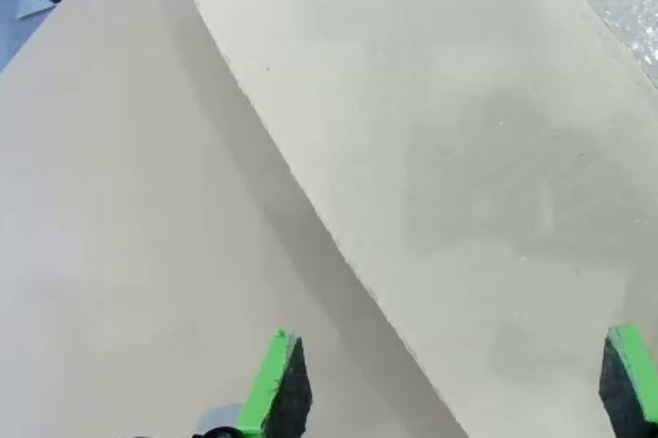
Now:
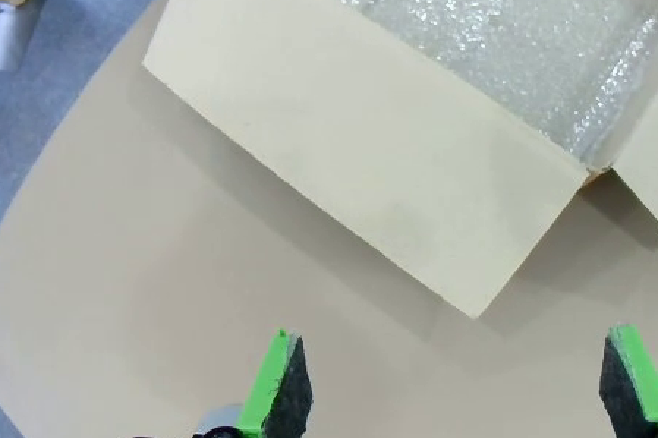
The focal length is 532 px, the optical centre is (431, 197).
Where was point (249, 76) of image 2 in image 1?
out of view
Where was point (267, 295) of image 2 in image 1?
[241, 334]
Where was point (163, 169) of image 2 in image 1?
[158, 93]
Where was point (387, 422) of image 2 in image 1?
out of view
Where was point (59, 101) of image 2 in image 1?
out of view
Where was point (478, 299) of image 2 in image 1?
out of view
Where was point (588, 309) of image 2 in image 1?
out of view
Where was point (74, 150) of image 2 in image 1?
[69, 33]
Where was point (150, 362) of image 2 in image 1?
[78, 350]
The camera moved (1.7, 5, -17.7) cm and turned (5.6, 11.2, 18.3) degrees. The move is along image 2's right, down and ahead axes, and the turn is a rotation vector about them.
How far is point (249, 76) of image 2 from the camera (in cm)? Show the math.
Same point in image 1: out of view, so can't triangulate
Depth ≈ 36.2 cm
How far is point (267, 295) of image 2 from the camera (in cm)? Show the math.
Same point in image 1: (241, 334)
Lens distortion: too large to triangulate
Depth ≈ 40.0 cm
